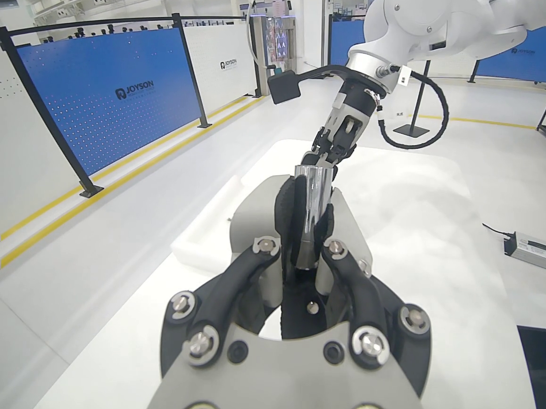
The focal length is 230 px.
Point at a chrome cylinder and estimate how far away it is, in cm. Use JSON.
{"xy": [315, 180], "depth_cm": 11.2}
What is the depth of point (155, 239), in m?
1.333
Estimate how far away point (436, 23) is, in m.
0.237
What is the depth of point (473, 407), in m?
0.237
